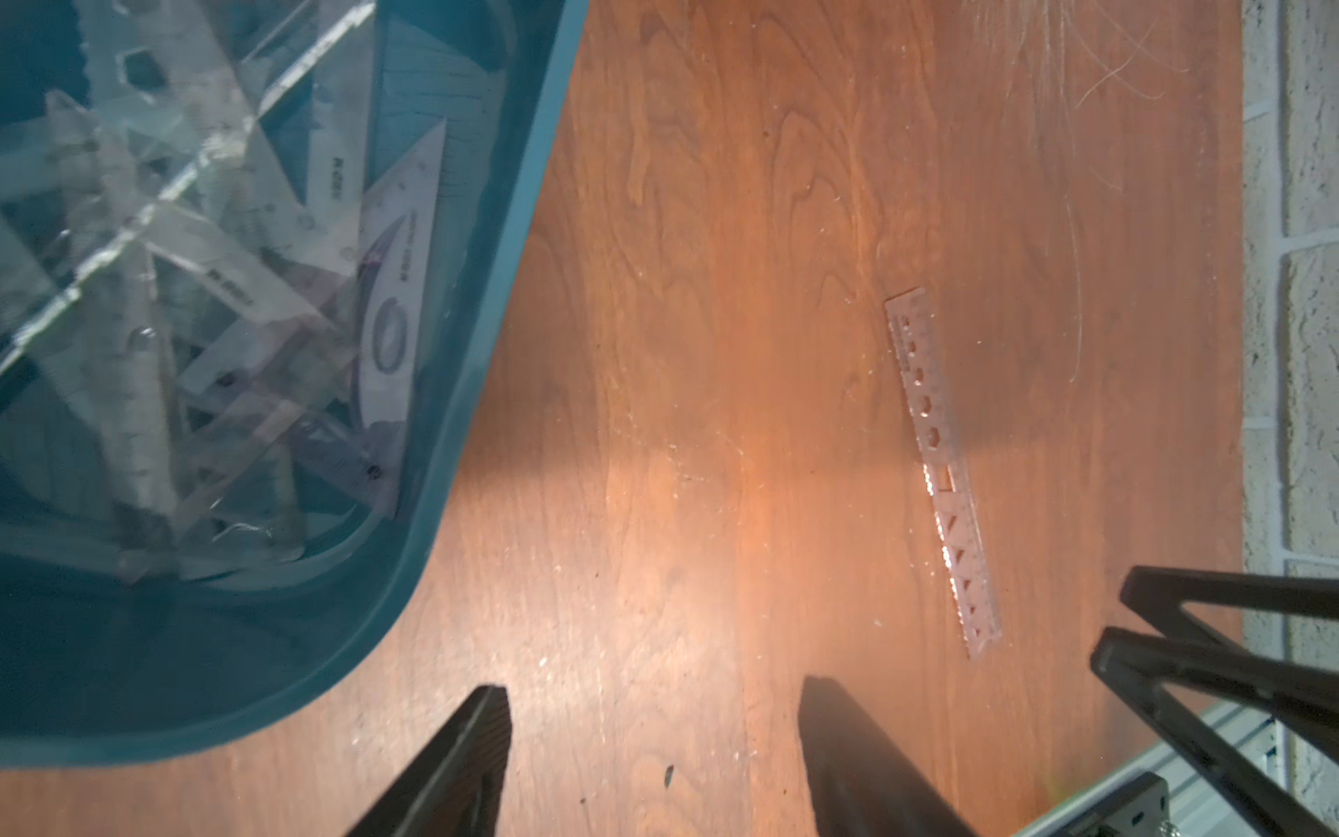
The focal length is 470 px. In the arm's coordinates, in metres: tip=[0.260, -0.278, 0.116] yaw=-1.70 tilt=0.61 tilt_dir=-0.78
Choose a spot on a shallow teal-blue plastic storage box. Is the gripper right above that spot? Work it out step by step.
Shallow teal-blue plastic storage box: at (217, 673)
Going straight down, the gripper lands at: (562, 559)
Offset right in the picture: about -0.092 m
Offset up in the picture: about -0.005 m
Picture right, in the arm's axes = (cos(yaw), sin(yaw)) = (cos(-1.70), sin(-1.70)) = (-0.129, -0.992)
Picture up, in the arm's axes = (-sin(yaw), cos(yaw)) = (0.992, -0.129)
Move = offset right * picture right + offset up * picture up = -0.092 * (-0.129, -0.992) + (-0.005) * (0.992, -0.129) = (0.007, 0.092) m
Goal = tip + move = (0.260, -0.278) + (0.007, 0.092) = (0.267, -0.186) m
Length of the move = sqrt(0.007^2 + 0.092^2) = 0.092 m
Lined up (within 0.02 m)? 0.092 >= 0.02, so no
